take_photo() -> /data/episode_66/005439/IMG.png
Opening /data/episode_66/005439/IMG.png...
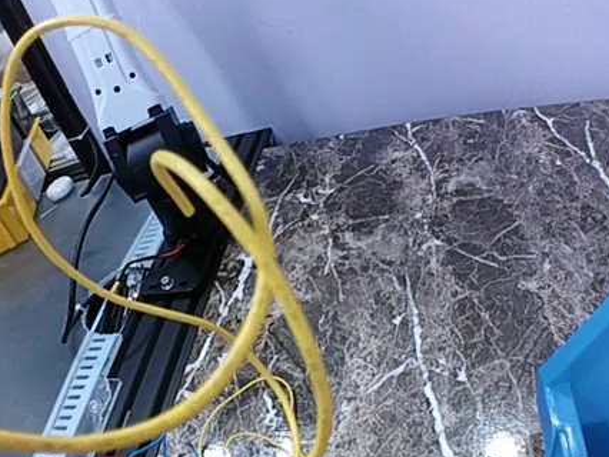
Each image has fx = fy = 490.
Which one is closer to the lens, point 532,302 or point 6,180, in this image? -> It's point 532,302.
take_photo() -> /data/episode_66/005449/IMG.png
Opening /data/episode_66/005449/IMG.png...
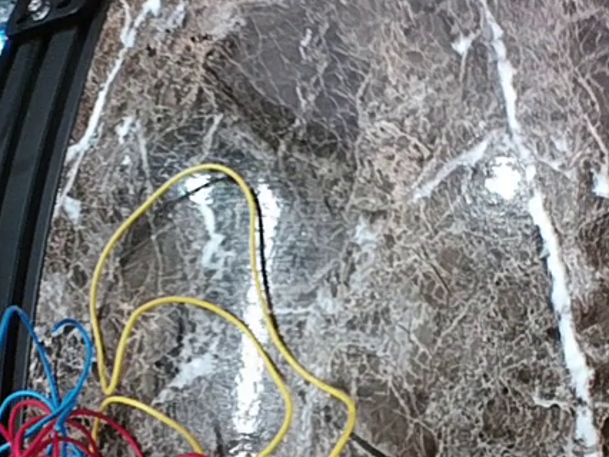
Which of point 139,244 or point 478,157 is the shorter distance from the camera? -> Point 478,157 is nearer the lens.
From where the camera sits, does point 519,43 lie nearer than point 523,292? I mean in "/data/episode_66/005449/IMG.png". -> no
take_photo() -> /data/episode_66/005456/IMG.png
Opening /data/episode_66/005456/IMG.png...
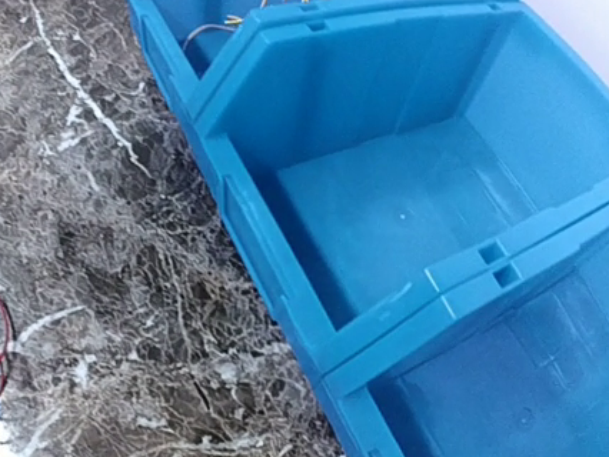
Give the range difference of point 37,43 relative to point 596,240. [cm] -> About 14.4 cm further away.
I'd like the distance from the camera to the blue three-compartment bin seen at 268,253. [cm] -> 23.2 cm or so.
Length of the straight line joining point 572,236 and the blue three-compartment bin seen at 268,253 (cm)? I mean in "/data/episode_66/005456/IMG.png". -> It comes to 14.1 cm.
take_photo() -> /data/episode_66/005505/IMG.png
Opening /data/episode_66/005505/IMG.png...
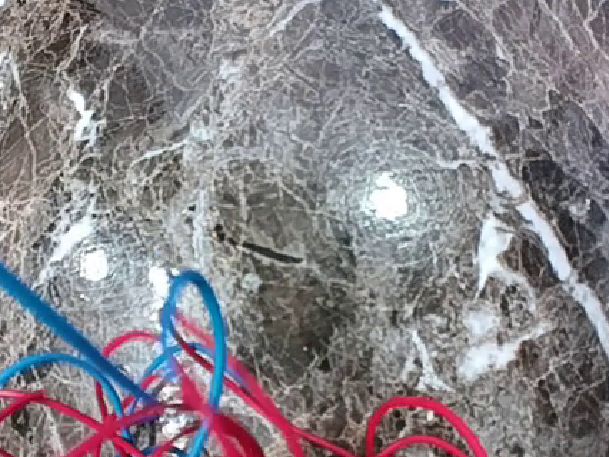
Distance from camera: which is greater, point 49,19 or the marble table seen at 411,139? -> Probably point 49,19.
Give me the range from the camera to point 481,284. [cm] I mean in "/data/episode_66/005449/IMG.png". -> 14.4 cm or so.
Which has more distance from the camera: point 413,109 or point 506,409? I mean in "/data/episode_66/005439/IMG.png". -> Farther: point 413,109
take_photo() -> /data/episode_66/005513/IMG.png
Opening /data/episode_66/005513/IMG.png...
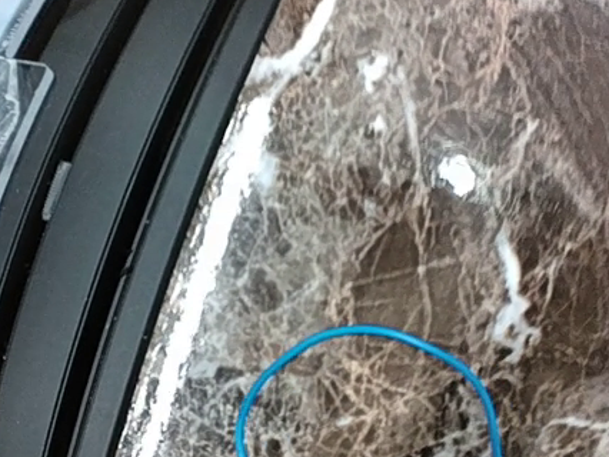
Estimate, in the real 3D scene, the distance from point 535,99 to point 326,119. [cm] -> About 6.0 cm apart.
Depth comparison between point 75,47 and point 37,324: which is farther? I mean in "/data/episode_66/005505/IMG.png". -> Point 75,47 sits farther back.
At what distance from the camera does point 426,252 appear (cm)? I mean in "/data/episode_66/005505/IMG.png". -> Approximately 12.5 cm.
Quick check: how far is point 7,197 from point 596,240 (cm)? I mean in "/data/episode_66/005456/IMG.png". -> Somewhere around 34.9 cm.
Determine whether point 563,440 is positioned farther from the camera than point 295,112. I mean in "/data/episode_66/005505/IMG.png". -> no
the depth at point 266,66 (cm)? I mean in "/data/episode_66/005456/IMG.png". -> It's 23.7 cm away.
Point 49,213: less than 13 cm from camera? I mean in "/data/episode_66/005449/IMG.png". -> no
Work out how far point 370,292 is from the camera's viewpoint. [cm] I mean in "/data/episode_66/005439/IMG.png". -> 39.3 cm.
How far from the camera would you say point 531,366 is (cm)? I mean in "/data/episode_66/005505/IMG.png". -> I'd estimate 11.0 cm.
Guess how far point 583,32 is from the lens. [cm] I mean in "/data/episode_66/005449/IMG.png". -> That's 15.7 cm.
